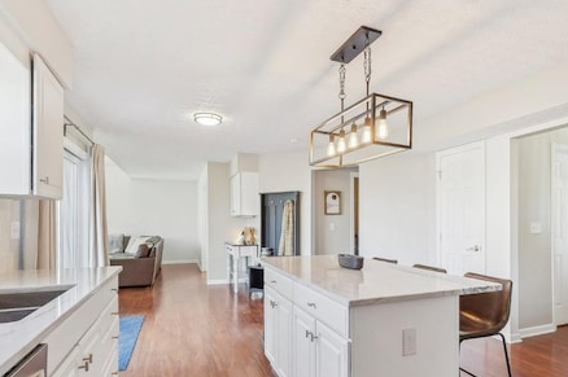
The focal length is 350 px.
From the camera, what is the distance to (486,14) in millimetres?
1996

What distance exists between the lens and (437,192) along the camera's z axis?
426 cm

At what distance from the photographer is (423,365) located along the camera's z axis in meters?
1.58

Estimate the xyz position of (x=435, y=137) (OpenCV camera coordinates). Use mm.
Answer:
(1752, -576, 3893)

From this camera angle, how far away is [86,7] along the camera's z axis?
2.24 metres

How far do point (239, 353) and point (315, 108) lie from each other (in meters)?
2.60

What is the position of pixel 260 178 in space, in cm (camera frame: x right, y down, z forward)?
(-39, -17, 652)

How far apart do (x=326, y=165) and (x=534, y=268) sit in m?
2.55

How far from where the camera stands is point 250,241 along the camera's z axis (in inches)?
270

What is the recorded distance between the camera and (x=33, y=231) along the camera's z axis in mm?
2938

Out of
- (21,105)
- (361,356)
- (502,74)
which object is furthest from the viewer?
(502,74)

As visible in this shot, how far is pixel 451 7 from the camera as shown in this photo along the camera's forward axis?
195cm

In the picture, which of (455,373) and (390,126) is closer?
(455,373)

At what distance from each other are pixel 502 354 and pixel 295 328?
83.8 inches

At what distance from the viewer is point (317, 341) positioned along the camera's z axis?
6.06 feet

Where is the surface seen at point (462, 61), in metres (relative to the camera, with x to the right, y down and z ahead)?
(1.37, -0.96, 2.59)

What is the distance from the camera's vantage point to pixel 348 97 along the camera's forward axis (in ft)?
11.5

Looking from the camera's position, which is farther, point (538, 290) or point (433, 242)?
point (433, 242)

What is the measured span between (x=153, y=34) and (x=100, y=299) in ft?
5.52

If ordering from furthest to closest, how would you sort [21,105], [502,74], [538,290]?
[538,290] > [502,74] > [21,105]

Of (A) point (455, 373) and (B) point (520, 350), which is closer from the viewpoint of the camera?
(A) point (455, 373)

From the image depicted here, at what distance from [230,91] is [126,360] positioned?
8.49ft

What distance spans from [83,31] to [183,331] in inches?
118
